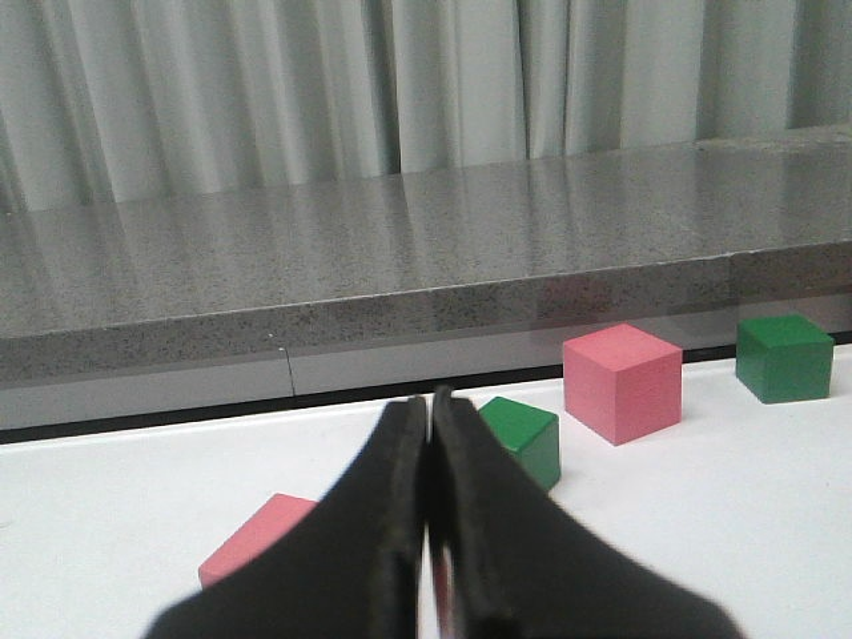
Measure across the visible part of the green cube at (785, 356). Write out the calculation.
Real span ≈ 6.8 cm
Endpoints: (785, 316), (785, 401)
Span in pixels = 401 - 316 = 85 px
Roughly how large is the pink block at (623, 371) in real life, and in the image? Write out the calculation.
Real span ≈ 9.3 cm
Endpoints: (623, 324), (623, 442)
Span in pixels = 442 - 324 = 118 px
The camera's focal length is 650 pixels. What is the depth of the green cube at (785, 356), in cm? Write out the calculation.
Distance from the camera = focal length · real span / span in pixels = 650 · 6.8 / 85 = 52.0 cm
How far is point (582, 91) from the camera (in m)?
1.11
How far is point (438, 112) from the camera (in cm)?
114.1
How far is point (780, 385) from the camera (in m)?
0.49
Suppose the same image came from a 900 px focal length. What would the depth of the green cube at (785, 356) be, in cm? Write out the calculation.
Distance from the camera = focal length · real span / span in pixels = 900 · 6.8 / 85 = 72.0 cm
